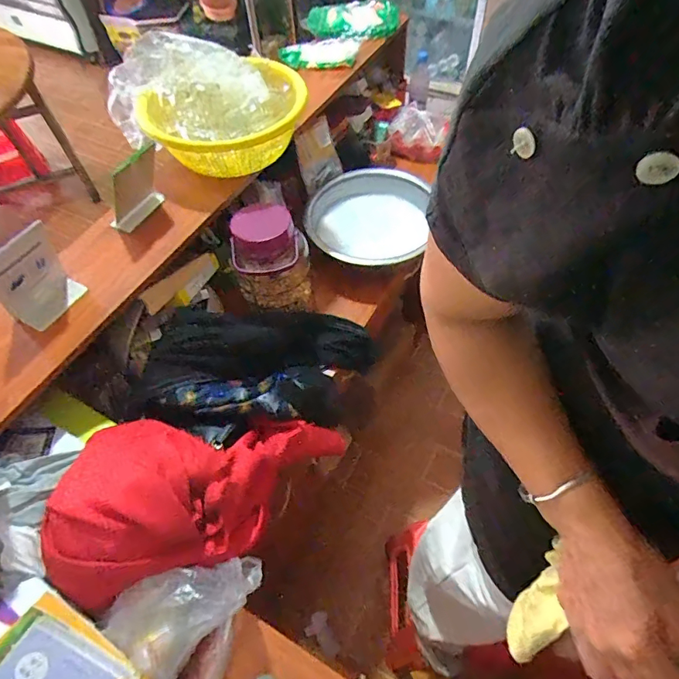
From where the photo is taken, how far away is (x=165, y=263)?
911 mm

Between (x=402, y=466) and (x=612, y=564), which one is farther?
(x=402, y=466)

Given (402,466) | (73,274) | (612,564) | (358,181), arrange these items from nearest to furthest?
(612,564) → (73,274) → (358,181) → (402,466)

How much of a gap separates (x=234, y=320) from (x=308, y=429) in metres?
0.30

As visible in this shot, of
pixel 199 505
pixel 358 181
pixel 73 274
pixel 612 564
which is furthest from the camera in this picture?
pixel 358 181

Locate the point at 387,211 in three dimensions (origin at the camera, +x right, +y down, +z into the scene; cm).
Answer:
(13.6, -35.9, 128.4)

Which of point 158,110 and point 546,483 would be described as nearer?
point 546,483

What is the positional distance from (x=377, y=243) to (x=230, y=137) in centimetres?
46.2

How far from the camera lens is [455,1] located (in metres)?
2.25

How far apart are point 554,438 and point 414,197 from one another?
107.9 centimetres

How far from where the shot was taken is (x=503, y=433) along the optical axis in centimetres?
35.1

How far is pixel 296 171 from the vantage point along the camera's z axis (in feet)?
3.89

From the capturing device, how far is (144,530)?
66.0cm

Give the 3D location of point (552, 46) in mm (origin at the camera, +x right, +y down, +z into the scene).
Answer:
(73, -100, 157)

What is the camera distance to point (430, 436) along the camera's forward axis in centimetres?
161.6

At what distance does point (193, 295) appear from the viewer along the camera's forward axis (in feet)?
3.33

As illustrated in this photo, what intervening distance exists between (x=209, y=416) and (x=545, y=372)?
66.9 cm

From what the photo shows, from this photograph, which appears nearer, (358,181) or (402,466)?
(358,181)

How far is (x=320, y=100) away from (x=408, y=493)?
125.7 cm

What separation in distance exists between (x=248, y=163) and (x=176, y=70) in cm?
24.2

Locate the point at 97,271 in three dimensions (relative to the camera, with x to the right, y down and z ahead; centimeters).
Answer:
(-47.3, -13.2, 89.2)

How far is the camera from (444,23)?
2295 mm

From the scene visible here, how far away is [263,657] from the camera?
75.8 centimetres
